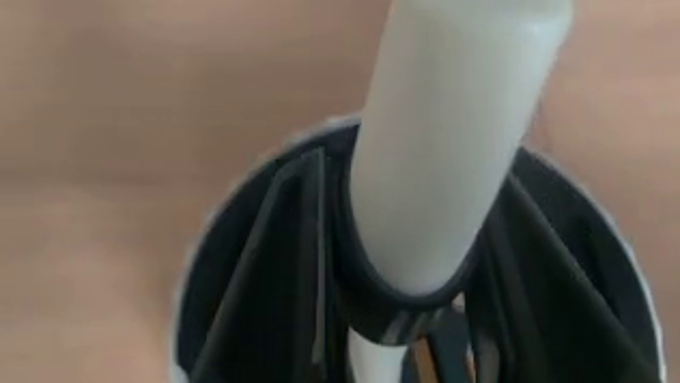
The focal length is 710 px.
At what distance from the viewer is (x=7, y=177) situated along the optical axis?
1.268 feet

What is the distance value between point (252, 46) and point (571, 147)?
0.662 ft

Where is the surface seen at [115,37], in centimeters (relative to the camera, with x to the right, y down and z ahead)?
(-13.4, -9.2, 42.0)

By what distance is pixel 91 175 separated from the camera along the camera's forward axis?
1.285 feet

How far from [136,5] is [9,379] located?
0.23m

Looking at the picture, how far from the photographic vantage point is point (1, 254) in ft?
1.23

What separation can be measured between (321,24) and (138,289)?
194 millimetres

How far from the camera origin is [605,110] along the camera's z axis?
43.2 centimetres

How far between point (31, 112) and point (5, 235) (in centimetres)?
7.2

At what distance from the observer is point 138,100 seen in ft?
1.34

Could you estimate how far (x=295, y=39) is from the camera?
432 millimetres

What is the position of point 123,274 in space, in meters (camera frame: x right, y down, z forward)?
(-0.116, 0.045, 0.377)

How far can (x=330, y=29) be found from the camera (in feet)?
1.43

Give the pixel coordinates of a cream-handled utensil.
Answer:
(463, 52)

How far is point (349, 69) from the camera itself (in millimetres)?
429
